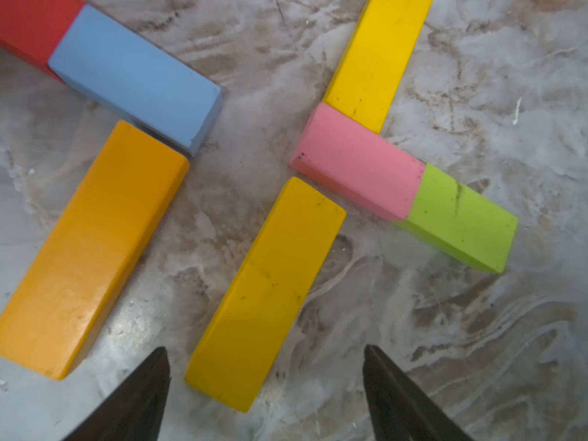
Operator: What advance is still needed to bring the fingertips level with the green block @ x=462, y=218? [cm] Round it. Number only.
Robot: 5
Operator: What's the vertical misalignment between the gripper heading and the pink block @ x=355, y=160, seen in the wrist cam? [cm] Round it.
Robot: up by 6
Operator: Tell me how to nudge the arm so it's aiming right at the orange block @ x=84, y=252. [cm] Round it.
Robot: left by 7 / up by 4
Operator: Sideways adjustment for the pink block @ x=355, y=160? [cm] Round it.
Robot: right by 4
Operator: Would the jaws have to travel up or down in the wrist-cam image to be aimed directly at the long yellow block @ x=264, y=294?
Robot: up
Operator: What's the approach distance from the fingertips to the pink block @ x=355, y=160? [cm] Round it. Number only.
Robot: 5
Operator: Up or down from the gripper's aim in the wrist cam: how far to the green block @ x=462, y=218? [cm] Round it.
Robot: up by 3
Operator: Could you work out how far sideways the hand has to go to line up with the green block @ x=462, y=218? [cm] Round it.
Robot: right by 10
